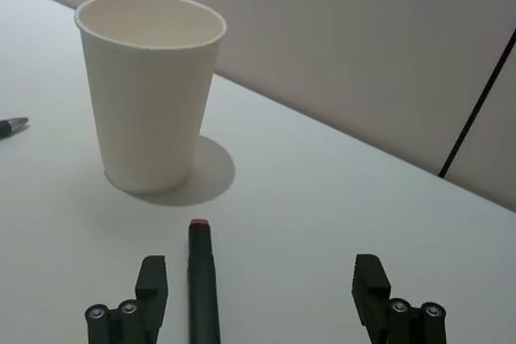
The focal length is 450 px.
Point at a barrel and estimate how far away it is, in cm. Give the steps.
Position in the image: (202, 300)
Endpoints: (188, 295), (217, 294)
Span in pixels = √((217 − 188)² + (295 − 294)²) = 29 px
True span ≈ 1.5 cm
Distance from the camera = focal length × true span ÷ span in pixels = 450 × 1.5 ÷ 29 = 23.3 cm
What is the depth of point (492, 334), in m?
0.27
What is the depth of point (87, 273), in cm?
25.7
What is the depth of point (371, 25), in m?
0.37
